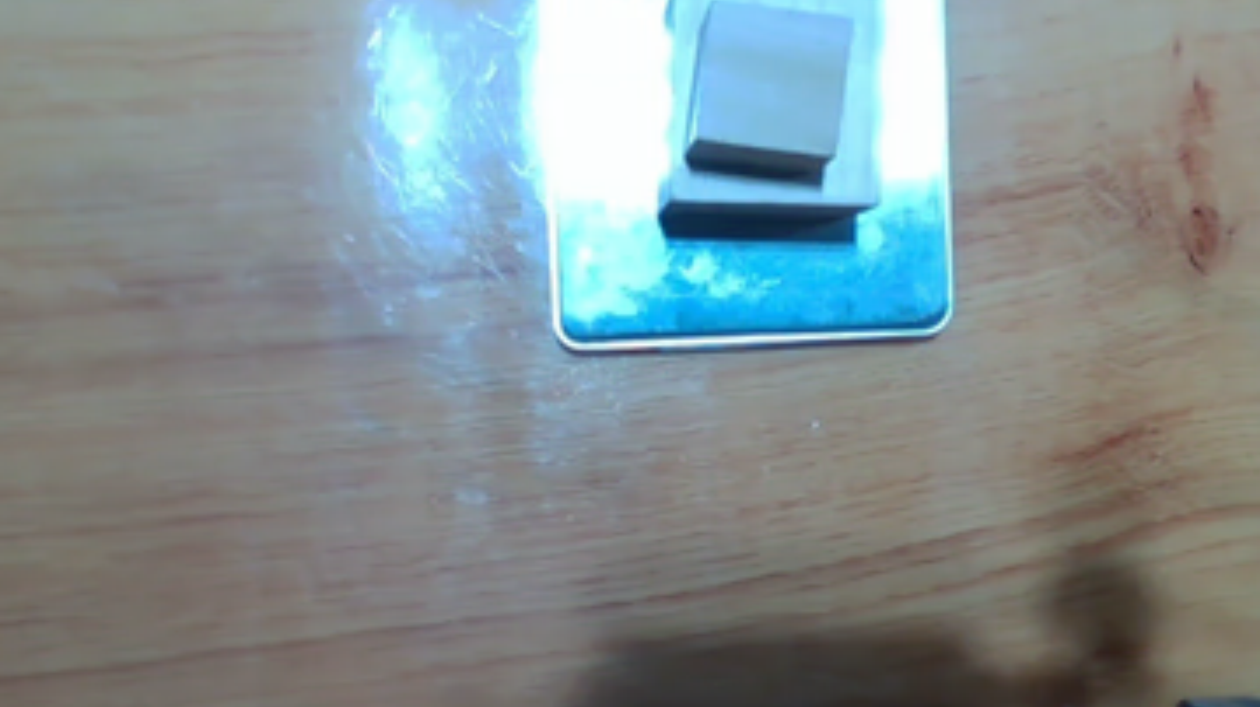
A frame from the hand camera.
What is the depth value of the block @ (768,50)?
A: 33.1 cm
B: 15.2 cm
C: 7.0 cm
A

The block @ (768,50) — how wide is it in reality?
A: 1.1 cm
B: 5.3 cm
C: 1.9 cm
D: 3.1 cm
D

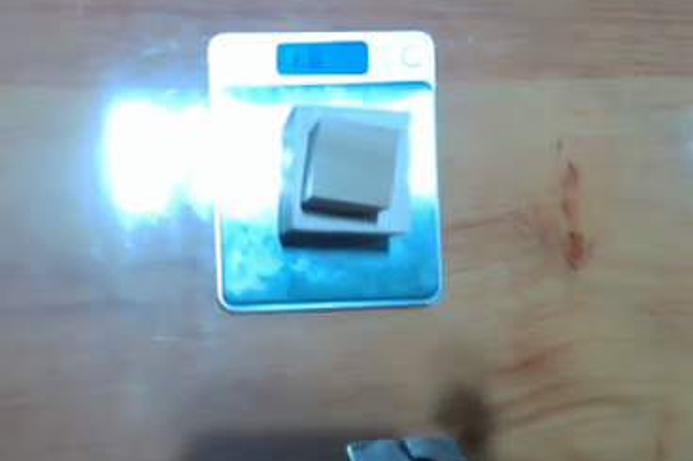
What is the depth value of the scale @ (276,70)?
A: 39.5 cm
B: 81.6 cm
A

The scale @ (276,70) — how wide is it in reality?
A: 10.1 cm
B: 21.4 cm
C: 4.8 cm
D: 2.3 cm
A

